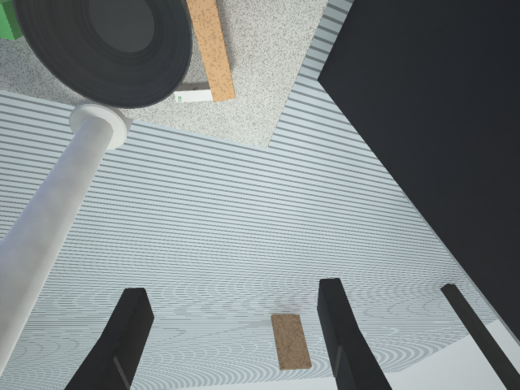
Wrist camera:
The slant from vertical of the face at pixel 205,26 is 90 deg.
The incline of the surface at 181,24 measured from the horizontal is 57 deg.
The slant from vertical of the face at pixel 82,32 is 40 deg.
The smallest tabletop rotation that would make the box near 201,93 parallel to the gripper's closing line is 2 deg.
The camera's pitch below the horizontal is 46 deg.
